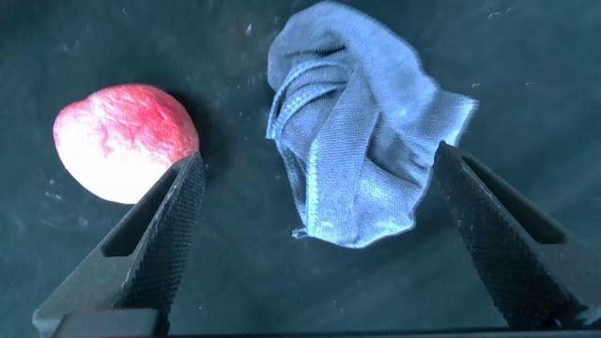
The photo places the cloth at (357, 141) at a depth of 15.5 centimeters.
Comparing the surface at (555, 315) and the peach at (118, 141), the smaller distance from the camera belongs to the surface at (555, 315).
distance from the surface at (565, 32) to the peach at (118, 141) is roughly 29.5 centimeters
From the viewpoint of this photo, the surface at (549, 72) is 21.8 centimeters away.
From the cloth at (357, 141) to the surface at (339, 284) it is 14.3 centimeters.
